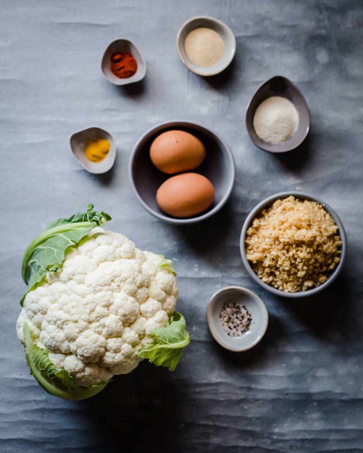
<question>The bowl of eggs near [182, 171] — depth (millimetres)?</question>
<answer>548</answer>
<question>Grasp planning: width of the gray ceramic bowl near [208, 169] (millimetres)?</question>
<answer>104</answer>
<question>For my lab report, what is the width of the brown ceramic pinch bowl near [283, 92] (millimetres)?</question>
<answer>66</answer>
